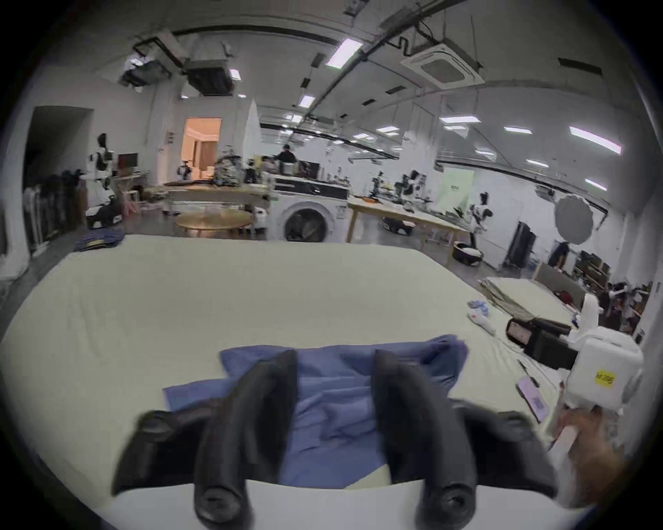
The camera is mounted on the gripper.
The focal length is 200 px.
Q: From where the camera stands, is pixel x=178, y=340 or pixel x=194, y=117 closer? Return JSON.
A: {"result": "pixel x=178, y=340"}
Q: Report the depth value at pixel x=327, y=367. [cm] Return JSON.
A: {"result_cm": 34.2}
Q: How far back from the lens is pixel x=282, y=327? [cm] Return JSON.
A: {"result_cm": 43.9}
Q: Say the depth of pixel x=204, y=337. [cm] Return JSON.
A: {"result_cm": 34.4}
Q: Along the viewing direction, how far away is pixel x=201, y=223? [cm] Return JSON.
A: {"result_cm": 135.1}
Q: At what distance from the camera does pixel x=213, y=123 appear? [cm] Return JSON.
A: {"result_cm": 415.3}
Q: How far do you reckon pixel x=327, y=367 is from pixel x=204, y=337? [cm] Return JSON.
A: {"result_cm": 26.7}
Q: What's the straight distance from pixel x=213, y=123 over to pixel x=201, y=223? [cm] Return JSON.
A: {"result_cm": 541.3}
